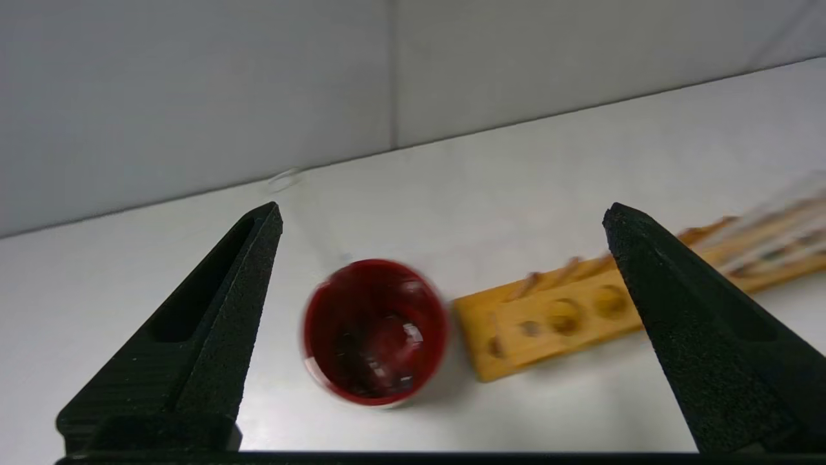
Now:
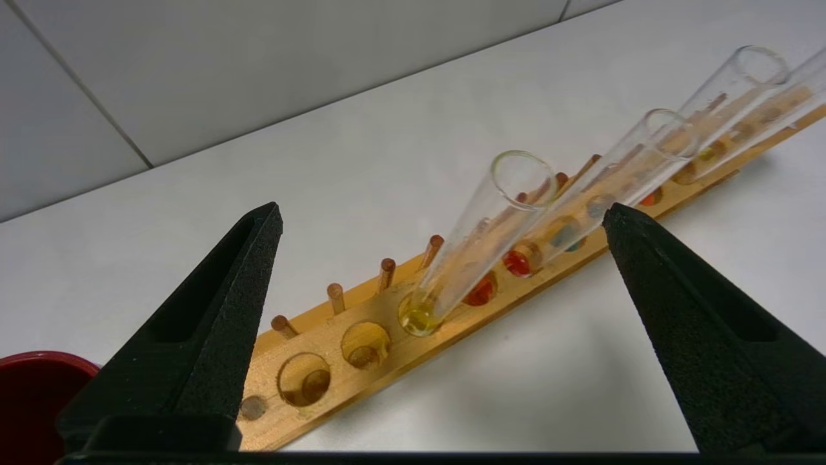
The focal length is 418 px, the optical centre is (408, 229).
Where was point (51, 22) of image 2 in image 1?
[403, 37]
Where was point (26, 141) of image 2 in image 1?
[338, 116]
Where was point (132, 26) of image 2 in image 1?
[445, 43]
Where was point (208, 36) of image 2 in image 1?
[485, 55]
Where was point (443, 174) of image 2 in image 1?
[629, 190]
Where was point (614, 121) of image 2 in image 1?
[794, 168]
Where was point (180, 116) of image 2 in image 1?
[433, 112]
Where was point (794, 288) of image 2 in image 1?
out of view
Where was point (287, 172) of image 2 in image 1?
[498, 168]
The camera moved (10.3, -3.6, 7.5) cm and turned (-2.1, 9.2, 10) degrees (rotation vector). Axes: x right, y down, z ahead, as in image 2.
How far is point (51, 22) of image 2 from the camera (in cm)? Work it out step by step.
Same point in image 1: (403, 37)
Lens distortion: small
Without the rotation = (403, 37) rotated by (2.1, -9.2, -10) degrees = (298, 24)
Parallax in x = 298 − 51 = 247 px
Pixels from centre = 298 − 408 = -110 px
Depth = (focal length × move right − pixels from centre × move ahead) ÷ parallax = (418 × 10.3 − (-110) × 7.5) ÷ 247 = (4305.4 − (-825)) ÷ 247 = 5130.4 ÷ 247 = 20.8 cm
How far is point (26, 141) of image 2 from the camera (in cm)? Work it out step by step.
Same point in image 1: (338, 116)
Lens distortion: small
Without the rotation = (338, 116) rotated by (2.1, -9.2, -10) degrees = (244, 115)
Parallax in x = 244 − 26 = 218 px
Pixels from centre = 244 − 408 = -164 px
Depth = (focal length × move right − pixels from centre × move ahead) ÷ parallax = (418 × 10.3 − (-164) × 7.5) ÷ 218 = (4305.4 − (-1230)) ÷ 218 = 5535.4 ÷ 218 = 25.4 cm
